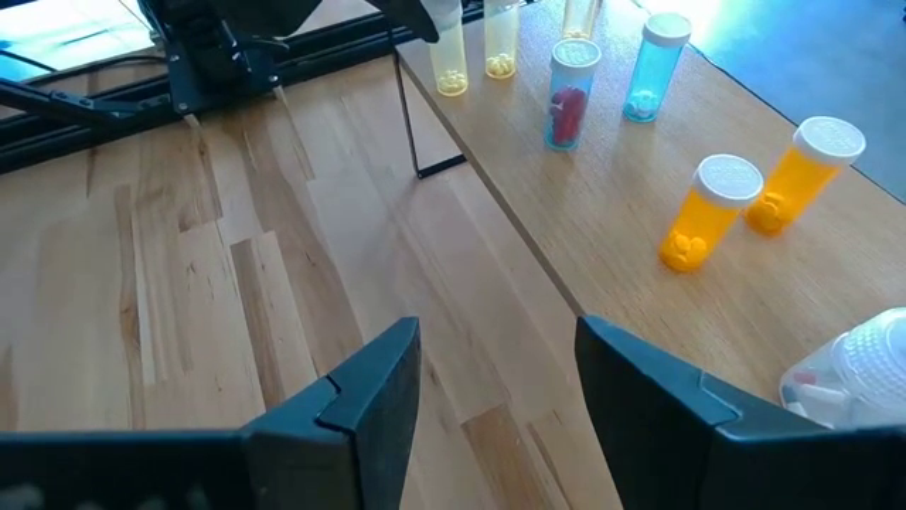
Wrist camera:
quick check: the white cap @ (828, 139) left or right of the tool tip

right

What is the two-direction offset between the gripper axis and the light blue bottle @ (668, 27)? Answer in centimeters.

right by 10.5, up by 8.6

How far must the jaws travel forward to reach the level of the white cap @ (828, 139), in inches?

4.4

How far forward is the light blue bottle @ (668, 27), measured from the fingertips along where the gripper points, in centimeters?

18.8

